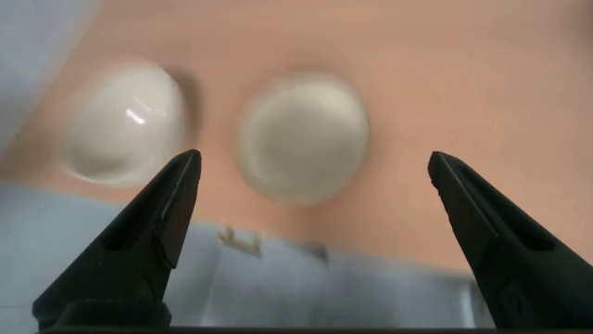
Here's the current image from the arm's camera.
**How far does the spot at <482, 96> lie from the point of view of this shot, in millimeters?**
~305 mm

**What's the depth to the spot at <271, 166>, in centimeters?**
~32.7 cm

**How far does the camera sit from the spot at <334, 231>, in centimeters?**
~28.1 cm

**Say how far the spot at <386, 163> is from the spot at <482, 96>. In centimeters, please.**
~12.2 cm

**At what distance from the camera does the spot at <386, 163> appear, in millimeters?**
~298 mm

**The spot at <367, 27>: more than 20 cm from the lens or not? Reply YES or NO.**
YES

